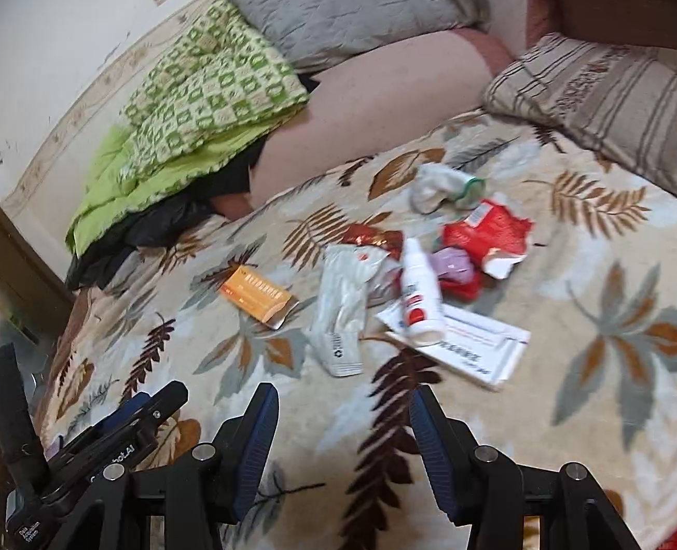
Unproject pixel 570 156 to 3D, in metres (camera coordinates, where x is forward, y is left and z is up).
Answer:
(0.349, -0.332, 0.183)

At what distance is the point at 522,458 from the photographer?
155mm

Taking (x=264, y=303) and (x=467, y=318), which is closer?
(x=467, y=318)

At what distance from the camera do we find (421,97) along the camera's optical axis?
587 millimetres

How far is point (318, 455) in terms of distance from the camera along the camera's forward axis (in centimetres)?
21.7

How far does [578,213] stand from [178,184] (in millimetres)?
708

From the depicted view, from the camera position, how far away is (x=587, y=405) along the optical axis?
0.15 m

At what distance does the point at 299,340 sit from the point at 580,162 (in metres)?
0.45

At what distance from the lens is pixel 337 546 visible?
0.16 metres

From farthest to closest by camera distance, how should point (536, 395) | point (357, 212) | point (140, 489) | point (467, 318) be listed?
1. point (357, 212)
2. point (467, 318)
3. point (536, 395)
4. point (140, 489)

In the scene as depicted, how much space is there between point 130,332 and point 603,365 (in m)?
0.66

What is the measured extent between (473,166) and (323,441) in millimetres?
418

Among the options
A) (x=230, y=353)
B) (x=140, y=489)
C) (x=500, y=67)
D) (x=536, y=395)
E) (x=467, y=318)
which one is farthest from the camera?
(x=500, y=67)

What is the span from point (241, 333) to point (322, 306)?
0.13m

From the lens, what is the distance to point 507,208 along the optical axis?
0.28 meters

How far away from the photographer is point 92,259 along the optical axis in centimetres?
62.9

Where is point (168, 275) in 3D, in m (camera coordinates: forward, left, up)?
(0.591, 0.350, 0.007)

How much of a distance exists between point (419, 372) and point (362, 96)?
57.6cm

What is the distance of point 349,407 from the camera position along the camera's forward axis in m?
0.24

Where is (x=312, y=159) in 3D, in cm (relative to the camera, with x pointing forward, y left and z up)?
(64.0, 5.4, 24.3)

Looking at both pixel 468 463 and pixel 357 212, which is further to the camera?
pixel 357 212

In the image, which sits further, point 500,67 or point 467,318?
point 500,67

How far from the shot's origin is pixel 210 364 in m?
0.35
